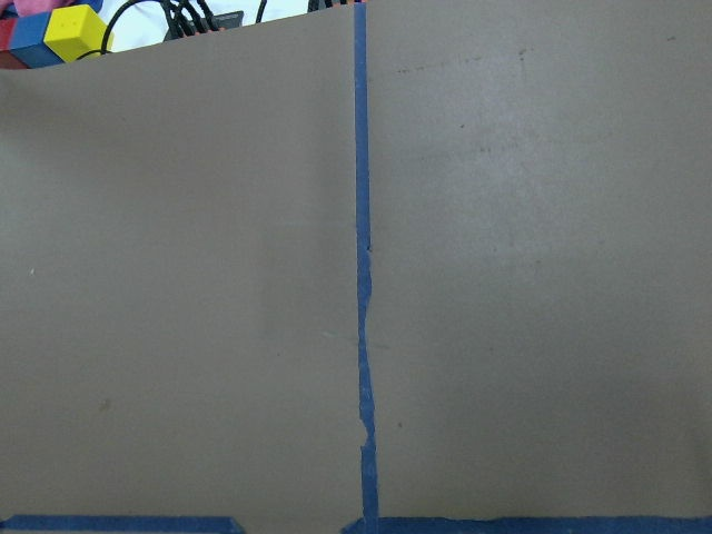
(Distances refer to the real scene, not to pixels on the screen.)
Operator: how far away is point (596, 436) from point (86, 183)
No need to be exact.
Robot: 0.44 m.
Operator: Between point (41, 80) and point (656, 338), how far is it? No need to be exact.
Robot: 0.57 m.
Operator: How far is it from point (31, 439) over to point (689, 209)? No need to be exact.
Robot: 0.48 m.
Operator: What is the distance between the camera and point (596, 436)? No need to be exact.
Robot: 0.30 m.
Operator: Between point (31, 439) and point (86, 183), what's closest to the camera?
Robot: Point (31, 439).
